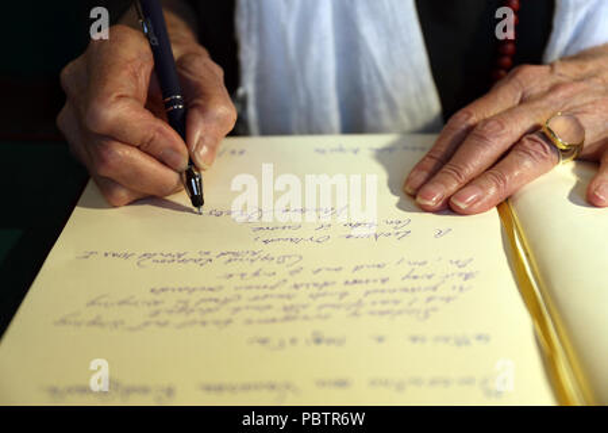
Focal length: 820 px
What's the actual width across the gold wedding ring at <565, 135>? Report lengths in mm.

21 mm.

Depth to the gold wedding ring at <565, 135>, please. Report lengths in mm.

365 mm.

